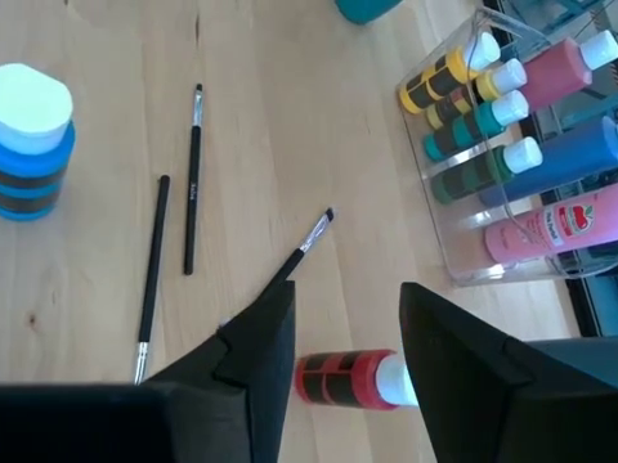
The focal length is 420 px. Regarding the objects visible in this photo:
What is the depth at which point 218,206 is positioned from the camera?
290 mm

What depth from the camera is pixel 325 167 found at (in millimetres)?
357

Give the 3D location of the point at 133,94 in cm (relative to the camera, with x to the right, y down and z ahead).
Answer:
(-11.6, -9.1, 27.6)

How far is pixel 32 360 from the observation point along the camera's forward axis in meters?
0.209

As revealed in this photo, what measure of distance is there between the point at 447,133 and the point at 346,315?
0.710ft

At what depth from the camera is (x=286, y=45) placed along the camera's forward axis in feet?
1.214

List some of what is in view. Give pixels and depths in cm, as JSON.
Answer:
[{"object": "red bottle", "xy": [348, 381], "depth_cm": 24.2}]

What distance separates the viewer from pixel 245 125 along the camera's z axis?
321 millimetres

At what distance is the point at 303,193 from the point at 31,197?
0.188 m

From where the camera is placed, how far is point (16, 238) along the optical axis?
21.8 cm

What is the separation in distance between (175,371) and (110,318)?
0.638ft

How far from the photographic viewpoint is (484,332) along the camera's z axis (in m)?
0.076

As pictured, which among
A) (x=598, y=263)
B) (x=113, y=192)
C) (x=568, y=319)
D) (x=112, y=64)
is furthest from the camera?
(x=568, y=319)

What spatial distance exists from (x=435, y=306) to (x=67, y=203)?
0.223 metres

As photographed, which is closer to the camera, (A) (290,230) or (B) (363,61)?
(A) (290,230)

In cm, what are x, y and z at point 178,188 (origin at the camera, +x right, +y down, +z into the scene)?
(-8.6, -2.9, 27.7)

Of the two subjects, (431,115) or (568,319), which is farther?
(568,319)

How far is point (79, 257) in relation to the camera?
0.763 feet
